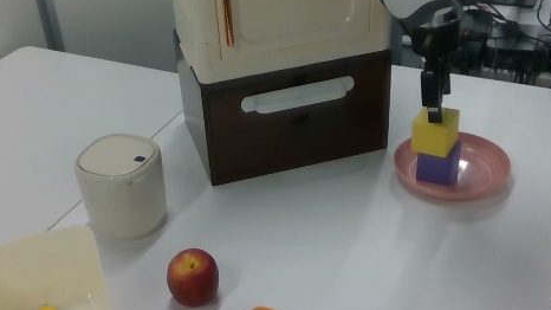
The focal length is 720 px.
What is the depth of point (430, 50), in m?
1.130
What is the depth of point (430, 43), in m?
1.123
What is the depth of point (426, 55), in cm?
113.9
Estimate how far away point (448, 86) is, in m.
1.244
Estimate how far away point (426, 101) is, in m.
1.146
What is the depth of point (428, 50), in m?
1.133
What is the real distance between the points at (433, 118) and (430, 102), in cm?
4.4
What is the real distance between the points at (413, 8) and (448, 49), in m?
0.196
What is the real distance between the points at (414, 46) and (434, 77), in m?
0.066
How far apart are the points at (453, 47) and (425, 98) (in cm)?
9.0
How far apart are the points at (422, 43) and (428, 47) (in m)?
0.012
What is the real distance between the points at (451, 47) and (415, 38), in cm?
5.6
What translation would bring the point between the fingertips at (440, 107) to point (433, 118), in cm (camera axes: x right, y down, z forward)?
-2.5, 2.1, -4.7
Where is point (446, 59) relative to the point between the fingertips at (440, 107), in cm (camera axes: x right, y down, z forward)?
-0.3, -7.6, -4.4
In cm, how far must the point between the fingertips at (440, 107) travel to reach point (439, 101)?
8.8
